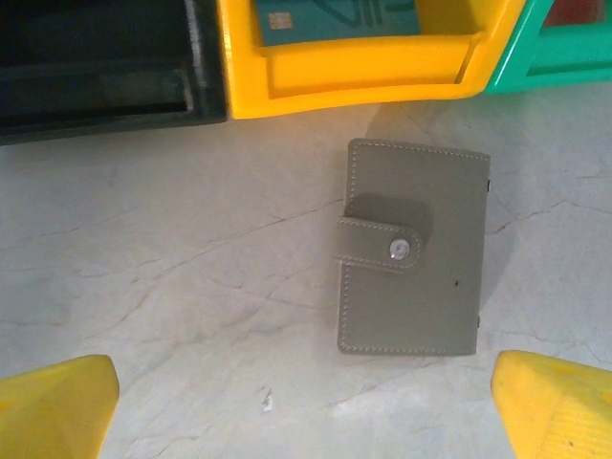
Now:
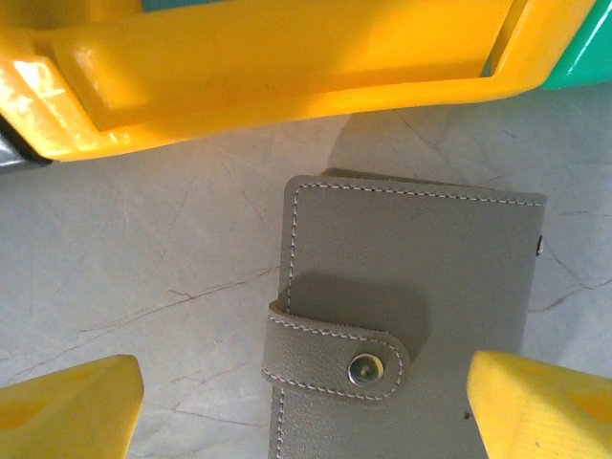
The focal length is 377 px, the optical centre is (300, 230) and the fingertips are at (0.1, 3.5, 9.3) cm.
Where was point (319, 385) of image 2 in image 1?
[372, 260]
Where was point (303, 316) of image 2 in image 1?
[361, 217]
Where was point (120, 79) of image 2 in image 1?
[288, 72]
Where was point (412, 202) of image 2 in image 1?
[419, 154]
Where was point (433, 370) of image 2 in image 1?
[436, 252]
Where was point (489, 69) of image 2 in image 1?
[458, 79]
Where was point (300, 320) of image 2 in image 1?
[359, 220]
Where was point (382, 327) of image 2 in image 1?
[407, 224]
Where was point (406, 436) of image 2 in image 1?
[423, 294]
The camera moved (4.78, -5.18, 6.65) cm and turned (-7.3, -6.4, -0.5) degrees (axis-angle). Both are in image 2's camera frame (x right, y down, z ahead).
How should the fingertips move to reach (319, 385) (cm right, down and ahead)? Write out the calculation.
Same point in image 1: (372, 260)
Lens distortion: small
With the camera's turn undone = (372, 260) rotated by (7.3, 6.4, 0.5) degrees = (417, 213)
Parallax in y = 213 - 385 = -172 px
Pixels from centre = 213 - 230 = -17 px
Depth = (focal length * move down - pixels from centre * move ahead) / parallax = (377 * (-5.18) - (-17) * 6.65) / (-172) = (-1952.86 - (-113.05)) / (-172) = -1839.81 / (-172) = 10.7 cm
Right of the camera = (x - centre x) * depth / focal length = (319 - 300) * 10.7 / 377 = 0.5 cm
Down from the camera = (y - centre y) * depth / focal length = (385 - 230) * 10.7 / 377 = 4.4 cm
Offset = (right, down, depth) - fingertips = (0.5, 4.4, 10.7) - (0.1, 3.5, 9.3) = (0.4, 0.9, 1.4) cm
Would closing now pinch that exact spot? maybe
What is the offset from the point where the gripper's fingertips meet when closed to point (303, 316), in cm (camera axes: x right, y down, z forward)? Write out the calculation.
Same point in image 1: (361, 217)
Lens distortion: small
With the camera's turn undone = (361, 217) rotated by (7.3, 6.4, 0.5) degrees = (407, 168)
Parallax in y = 168 - 316 = -148 px
Pixels from centre = 168 - 230 = -62 px
Depth = (focal length * move down - pixels from centre * move ahead) / parallax = (377 * (-5.18) - (-62) * 6.65) / (-148) = (-1952.86 - (-412.3)) / (-148) = -1540.56 / (-148) = 10.4 cm
Right of the camera = (x - centre x) * depth / focal length = (303 - 300) * 10.4 / 377 = 0.1 cm
Down from the camera = (y - centre y) * depth / focal length = (316 - 230) * 10.4 / 377 = 2.4 cm
Offset = (right, down, depth) - fingertips = (0.1, 2.4, 10.4) - (0.1, 3.5, 9.3) = (0.0, -1.1, 1.1) cm
Would closing now pinch that exact spot? no
